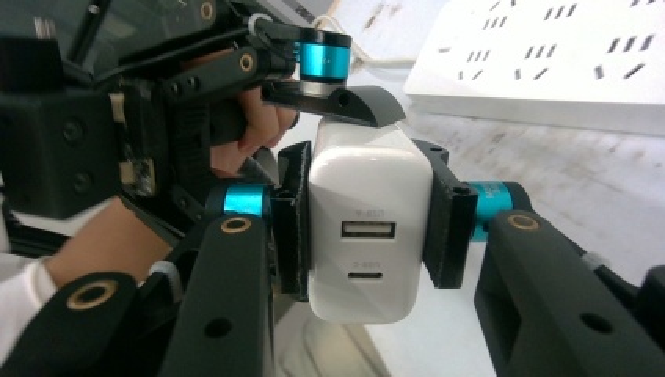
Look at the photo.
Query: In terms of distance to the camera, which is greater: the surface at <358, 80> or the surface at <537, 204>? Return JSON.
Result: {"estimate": "surface at <358, 80>"}
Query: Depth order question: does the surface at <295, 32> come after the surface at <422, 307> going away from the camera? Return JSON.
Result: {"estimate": false}
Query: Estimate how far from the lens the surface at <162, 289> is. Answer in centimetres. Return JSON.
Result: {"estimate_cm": 6.7}
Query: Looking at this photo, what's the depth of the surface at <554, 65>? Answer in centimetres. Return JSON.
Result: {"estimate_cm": 18.4}
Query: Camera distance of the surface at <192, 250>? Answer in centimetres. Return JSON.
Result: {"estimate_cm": 7.5}
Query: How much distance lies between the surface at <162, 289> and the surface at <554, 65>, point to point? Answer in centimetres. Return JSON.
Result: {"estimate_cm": 21.2}
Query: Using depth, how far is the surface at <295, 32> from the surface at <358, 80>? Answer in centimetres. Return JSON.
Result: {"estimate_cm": 30.6}
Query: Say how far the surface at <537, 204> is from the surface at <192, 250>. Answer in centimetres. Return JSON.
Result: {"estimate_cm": 18.8}
